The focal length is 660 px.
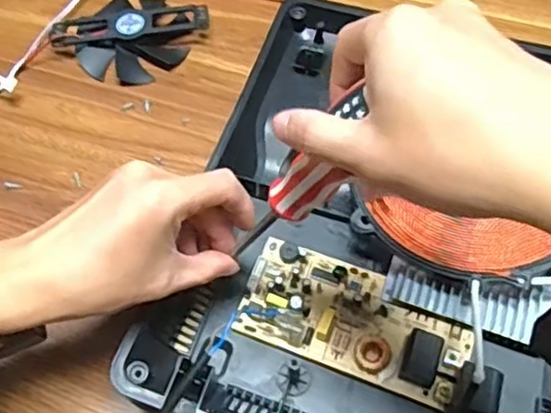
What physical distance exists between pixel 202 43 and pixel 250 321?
27.6cm

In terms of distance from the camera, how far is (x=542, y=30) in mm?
603

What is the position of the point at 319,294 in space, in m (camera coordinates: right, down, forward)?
(0.028, 0.057, 0.445)

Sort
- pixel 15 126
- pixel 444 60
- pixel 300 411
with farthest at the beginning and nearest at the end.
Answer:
pixel 15 126 → pixel 300 411 → pixel 444 60

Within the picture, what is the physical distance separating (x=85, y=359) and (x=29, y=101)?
0.783 ft

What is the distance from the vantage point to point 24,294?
33.7cm

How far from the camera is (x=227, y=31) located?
0.599m

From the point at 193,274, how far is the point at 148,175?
6.7 cm

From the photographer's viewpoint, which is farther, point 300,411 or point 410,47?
point 300,411

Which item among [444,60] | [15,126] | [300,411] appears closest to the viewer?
[444,60]

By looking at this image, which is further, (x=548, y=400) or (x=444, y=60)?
(x=548, y=400)

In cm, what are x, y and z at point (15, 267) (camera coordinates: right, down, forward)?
(-13.7, 3.1, 34.0)

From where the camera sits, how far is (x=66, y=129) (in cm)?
54.1

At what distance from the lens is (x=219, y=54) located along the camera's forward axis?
1.920 ft

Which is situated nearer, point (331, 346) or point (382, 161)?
point (382, 161)

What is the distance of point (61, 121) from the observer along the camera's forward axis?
0.545 metres

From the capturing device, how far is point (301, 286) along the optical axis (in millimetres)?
445

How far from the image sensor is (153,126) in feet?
1.787

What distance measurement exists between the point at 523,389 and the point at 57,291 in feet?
0.926

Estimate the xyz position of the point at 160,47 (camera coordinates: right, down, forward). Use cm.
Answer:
(-10.4, -14.4, 57.9)

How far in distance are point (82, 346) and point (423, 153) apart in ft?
1.006

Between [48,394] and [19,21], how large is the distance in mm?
372

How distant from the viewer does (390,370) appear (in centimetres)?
41.9
